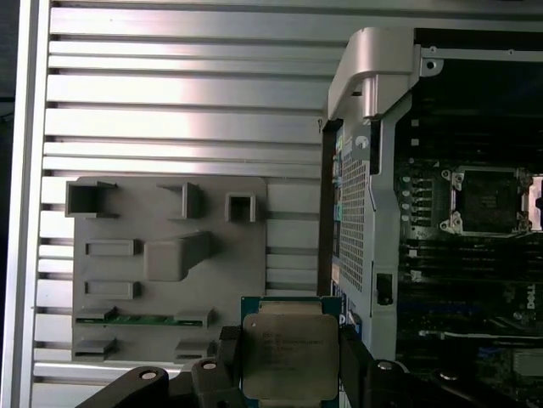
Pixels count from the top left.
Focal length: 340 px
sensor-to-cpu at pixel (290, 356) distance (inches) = 5.9
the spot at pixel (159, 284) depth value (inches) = 14.9
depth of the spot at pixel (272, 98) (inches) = 15.3
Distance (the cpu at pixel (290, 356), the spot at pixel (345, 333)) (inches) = 1.0
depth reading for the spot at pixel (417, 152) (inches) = 14.1
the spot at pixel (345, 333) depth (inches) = 5.7
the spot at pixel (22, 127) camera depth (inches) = 15.4
